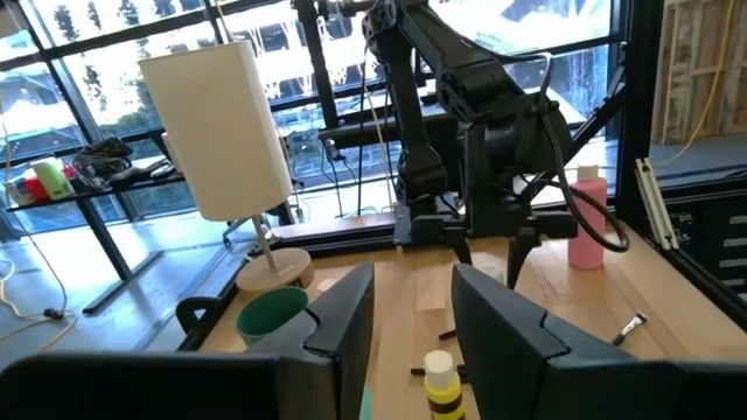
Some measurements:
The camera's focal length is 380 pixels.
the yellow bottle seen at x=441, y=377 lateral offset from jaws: 5 cm to the right
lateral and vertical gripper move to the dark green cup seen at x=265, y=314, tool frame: 15 cm to the left and 21 cm down
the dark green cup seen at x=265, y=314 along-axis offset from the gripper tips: 29 cm
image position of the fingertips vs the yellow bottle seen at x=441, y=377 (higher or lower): higher
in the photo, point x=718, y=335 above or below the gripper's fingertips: below
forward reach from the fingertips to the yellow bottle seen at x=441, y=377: 17 cm
